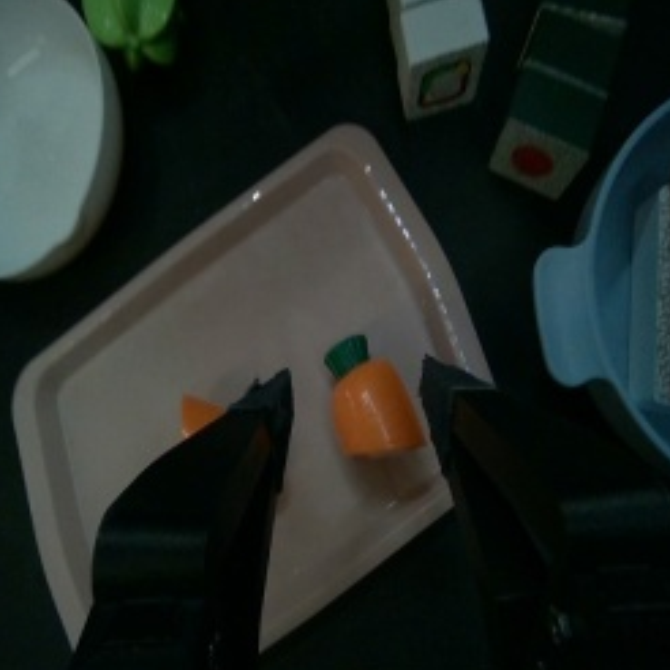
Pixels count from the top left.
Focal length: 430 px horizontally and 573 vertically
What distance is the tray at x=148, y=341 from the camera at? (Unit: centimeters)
The tray at x=148, y=341 sits about 22.5cm away.
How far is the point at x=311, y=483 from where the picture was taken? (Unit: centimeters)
It's 20.6cm away.
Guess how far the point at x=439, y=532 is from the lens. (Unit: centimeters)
The depth is 19.8cm.
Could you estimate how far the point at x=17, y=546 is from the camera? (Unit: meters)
0.217m or so.
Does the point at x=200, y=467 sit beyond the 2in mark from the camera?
yes
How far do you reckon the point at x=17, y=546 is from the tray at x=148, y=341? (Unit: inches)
About 4.0in apart.
